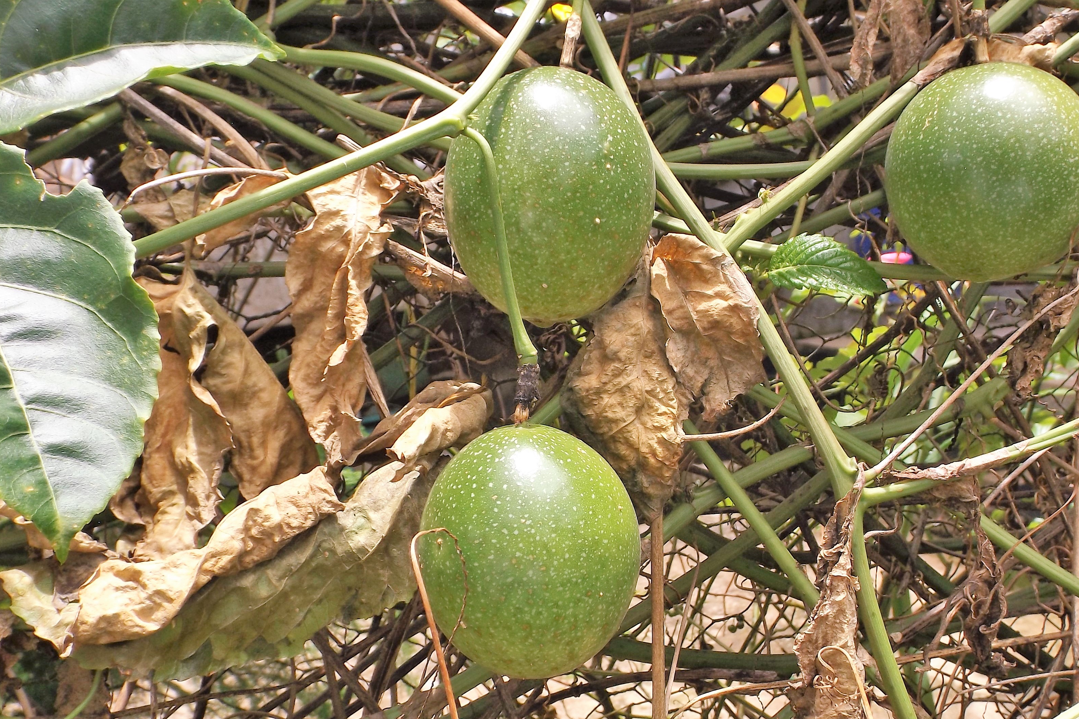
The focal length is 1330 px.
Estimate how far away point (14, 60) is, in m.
0.336
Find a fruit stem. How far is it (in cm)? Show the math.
Pixel: (508, 289)
Edge pixels: (478, 132), (525, 420)
Size in the image = sqrt((525 - 478)^2 + (420 - 132)^2) = 292 px
Physical size: about 7.6 cm
Depth = focal length * physical size / size in the image = 1330 * 7.6 / 292 = 34.6 cm
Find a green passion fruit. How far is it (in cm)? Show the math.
Pixel: (552, 192)
Edge pixels: (550, 323), (555, 67)
Size in the image = sqrt((555 - 550)^2 + (323 - 67)^2) = 256 px
Physical size: about 6.6 cm
Depth = focal length * physical size / size in the image = 1330 * 6.6 / 256 = 34.3 cm
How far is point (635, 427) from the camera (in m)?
0.368
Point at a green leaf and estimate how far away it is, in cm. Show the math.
Pixel: (823, 267)
Edge pixels: (772, 256), (886, 283)
Size in the image = sqrt((886 - 772)^2 + (283 - 256)^2) = 117 px
Physical size: about 3.4 cm
Depth = focal length * physical size / size in the image = 1330 * 3.4 / 117 = 38.6 cm
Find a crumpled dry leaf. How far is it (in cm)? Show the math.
Pixel: (291, 588)
Edge pixels: (91, 667), (439, 468)
Size in the image = sqrt((439 - 91)^2 + (667 - 468)^2) = 401 px
Physical size: about 10.8 cm
Depth = focal length * physical size / size in the image = 1330 * 10.8 / 401 = 35.8 cm
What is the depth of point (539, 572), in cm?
31.9
